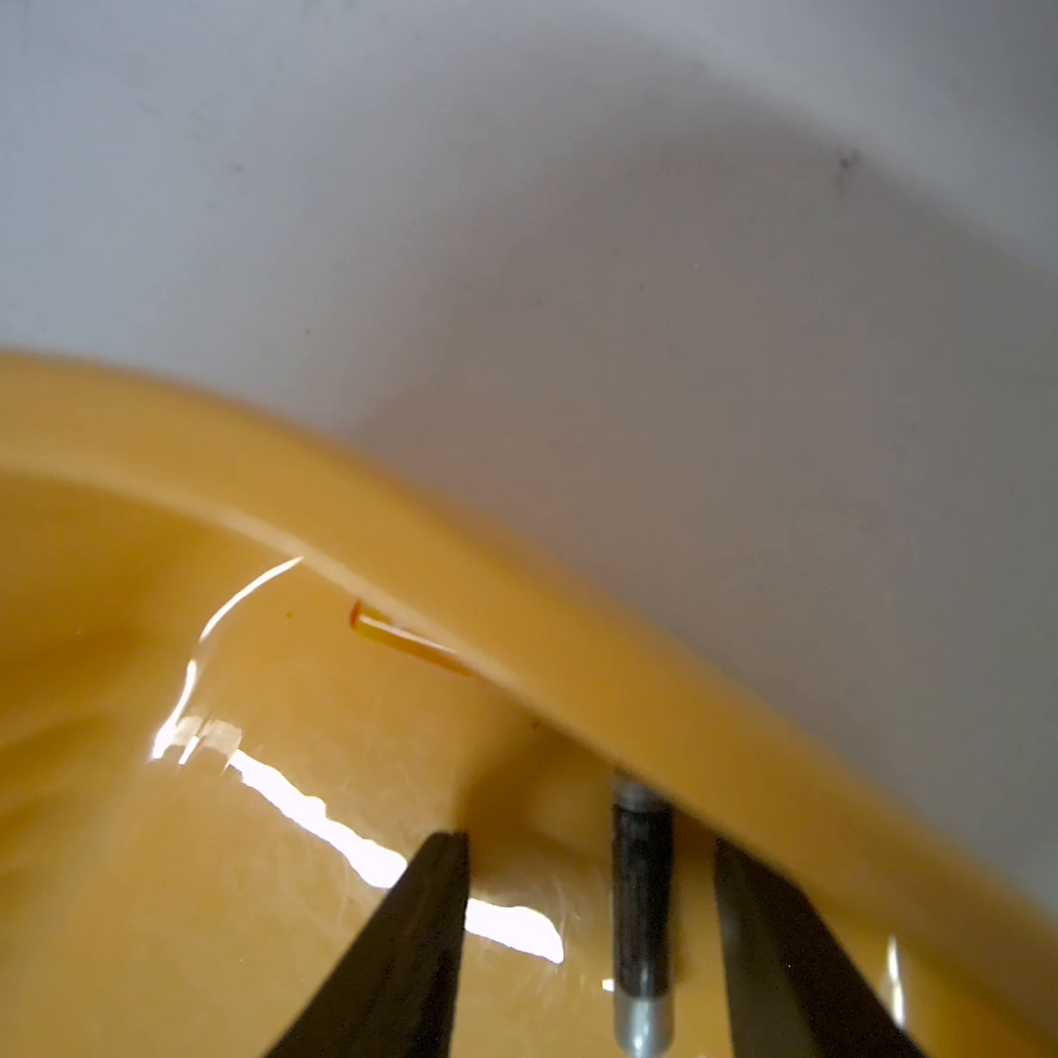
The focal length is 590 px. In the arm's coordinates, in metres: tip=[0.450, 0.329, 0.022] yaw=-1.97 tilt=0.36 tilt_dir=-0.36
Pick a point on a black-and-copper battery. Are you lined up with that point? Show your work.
Black-and-copper battery: at (641, 809)
Going straight down, the gripper lands at: (587, 850)
Error right in the picture ≈ 0.008 m
Error up in the picture ≈ 0.011 m
Picture right, in the arm's axes = (cos(yaw), sin(yaw)) = (cos(-1.97), sin(-1.97)) = (-0.389, -0.921)
Picture up, in the arm's axes = (-sin(yaw), cos(yaw)) = (0.921, -0.389)
Move = error right × picture right + error up × picture up = 0.008 × (-0.389, -0.921) + 0.011 × (0.921, -0.389) = (0.007, -0.012) m
Goal = tip + move = (0.450, 0.329) + (0.007, -0.012) = (0.457, 0.317) m
Length of the move = √(0.007² + (-0.012)²) = 0.014 m
Lined up (within 0.02 m)? 0.014 < 0.02, so yes
